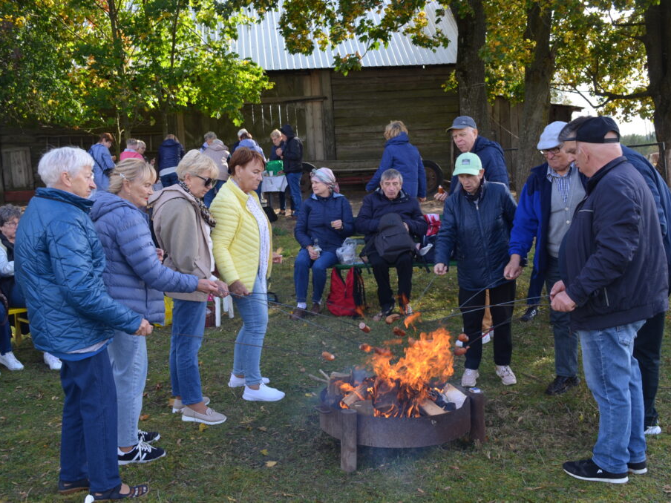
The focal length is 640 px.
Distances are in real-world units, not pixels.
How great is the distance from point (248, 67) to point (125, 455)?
1415 centimetres

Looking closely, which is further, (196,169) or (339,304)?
(339,304)

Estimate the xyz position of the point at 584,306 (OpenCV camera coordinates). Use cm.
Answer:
(140, 31, 356)

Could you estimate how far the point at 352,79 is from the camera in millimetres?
19149

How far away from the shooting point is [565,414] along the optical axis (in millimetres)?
4644

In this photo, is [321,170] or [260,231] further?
[321,170]

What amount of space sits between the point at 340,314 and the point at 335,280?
16.8 inches

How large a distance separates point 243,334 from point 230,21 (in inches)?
554

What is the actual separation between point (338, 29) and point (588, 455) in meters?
9.74

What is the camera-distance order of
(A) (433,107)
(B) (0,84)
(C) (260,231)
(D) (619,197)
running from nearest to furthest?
1. (D) (619,197)
2. (C) (260,231)
3. (B) (0,84)
4. (A) (433,107)

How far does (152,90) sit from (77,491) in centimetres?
1325

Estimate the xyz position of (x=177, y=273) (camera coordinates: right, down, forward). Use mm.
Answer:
(-974, 135, 3985)

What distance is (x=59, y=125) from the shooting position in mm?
18641

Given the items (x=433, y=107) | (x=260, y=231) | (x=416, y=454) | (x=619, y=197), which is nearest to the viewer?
(x=619, y=197)

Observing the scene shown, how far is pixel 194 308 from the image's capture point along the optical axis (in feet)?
15.2

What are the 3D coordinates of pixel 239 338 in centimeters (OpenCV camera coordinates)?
(-76, 69, 512)

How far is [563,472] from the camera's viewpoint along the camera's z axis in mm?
3874

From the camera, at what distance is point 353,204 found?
17.2 meters

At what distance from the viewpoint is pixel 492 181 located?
6.16 m

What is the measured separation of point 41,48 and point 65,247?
13717 millimetres

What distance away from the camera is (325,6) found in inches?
506

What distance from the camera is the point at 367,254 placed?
297 inches

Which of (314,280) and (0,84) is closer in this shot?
(314,280)
